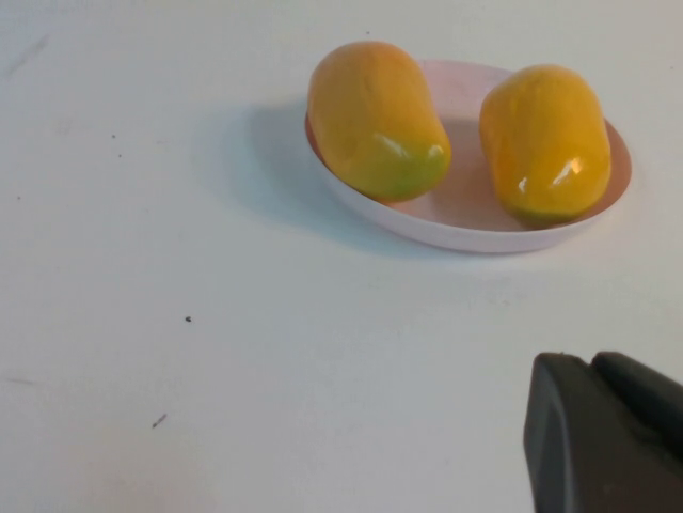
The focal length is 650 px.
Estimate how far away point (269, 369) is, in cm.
26.5
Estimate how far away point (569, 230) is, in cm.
31.9
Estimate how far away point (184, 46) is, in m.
0.476
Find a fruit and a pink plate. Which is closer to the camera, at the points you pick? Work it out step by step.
Fruit: at (378, 130), depth ≈ 30.9 cm
Pink plate: at (459, 216), depth ≈ 34.7 cm
Compare the depths: 30.9 < 34.7
Closer to the camera: fruit
